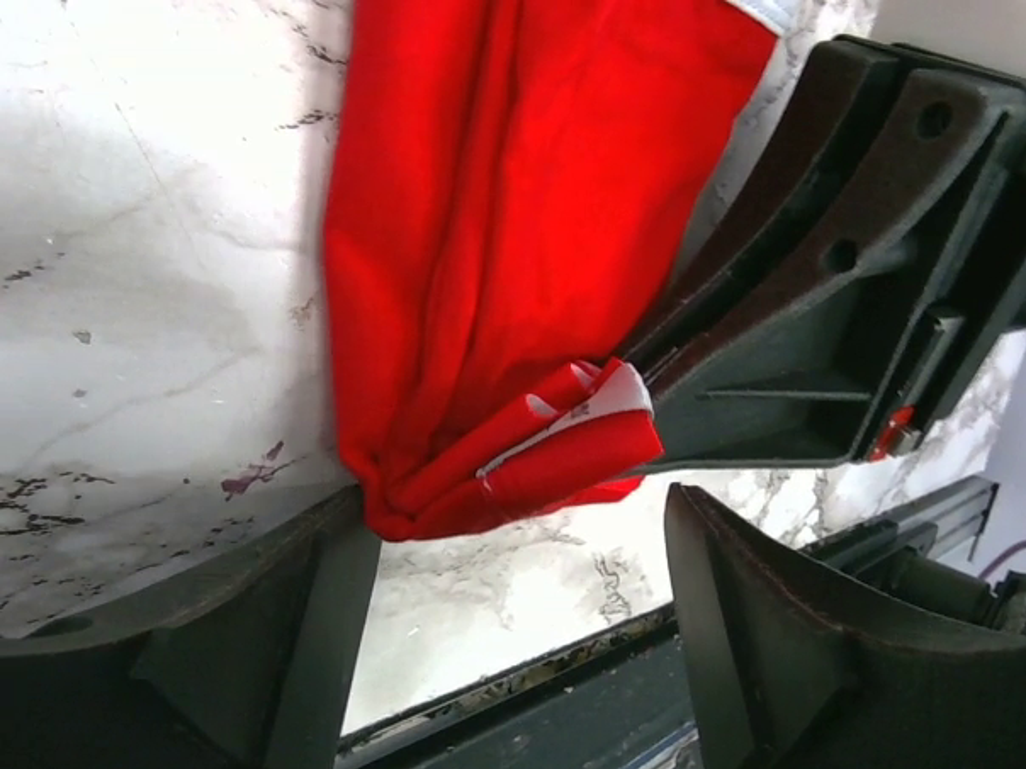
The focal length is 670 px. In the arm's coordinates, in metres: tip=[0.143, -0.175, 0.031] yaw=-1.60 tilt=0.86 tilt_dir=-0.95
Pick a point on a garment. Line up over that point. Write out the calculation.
Garment: pixel (530, 145)
Where the gripper would land: (518, 499)
Offset right in the picture ≈ 0.016 m
Offset up in the picture ≈ 0.073 m
Picture right, in the arm's axes = (cos(yaw), sin(yaw)) = (cos(-1.60), sin(-1.60)) = (-0.029, -1.000)
Picture up, in the arm's axes = (-sin(yaw), cos(yaw)) = (1.000, -0.029)
Move = offset right × picture right + offset up × picture up = 0.016 × (-0.029, -1.000) + 0.073 × (1.000, -0.029) = (0.073, -0.018) m
New position = tip + move = (0.143, -0.175) + (0.073, -0.018) = (0.216, -0.193) m
Distance to move = √(0.073² + (-0.018)²) = 0.075 m
Lined up already (within 0.02 m)? 0.075 ≥ 0.02, so no
